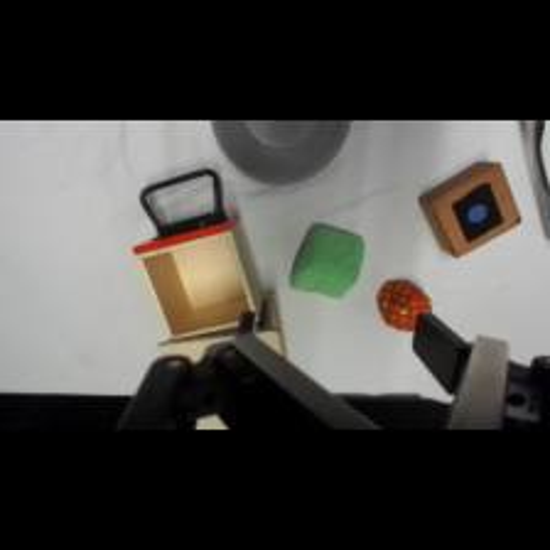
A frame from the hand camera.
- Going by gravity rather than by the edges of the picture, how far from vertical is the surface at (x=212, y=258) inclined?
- ~90 degrees.
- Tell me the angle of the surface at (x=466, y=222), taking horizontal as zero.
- ~0 degrees.
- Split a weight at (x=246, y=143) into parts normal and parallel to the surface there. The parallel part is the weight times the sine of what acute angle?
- ~38 degrees.
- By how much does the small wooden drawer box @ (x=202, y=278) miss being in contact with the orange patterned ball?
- ~173 millimeters.
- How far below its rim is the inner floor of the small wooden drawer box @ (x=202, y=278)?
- ~79 millimeters.
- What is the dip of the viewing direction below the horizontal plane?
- ~69 degrees.
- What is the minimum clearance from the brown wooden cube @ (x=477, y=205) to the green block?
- ~85 millimeters.
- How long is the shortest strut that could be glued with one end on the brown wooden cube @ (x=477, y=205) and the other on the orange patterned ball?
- ~60 millimeters.
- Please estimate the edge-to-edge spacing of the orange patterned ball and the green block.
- ~59 millimeters.
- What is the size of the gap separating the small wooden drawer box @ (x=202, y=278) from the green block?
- ~42 millimeters.
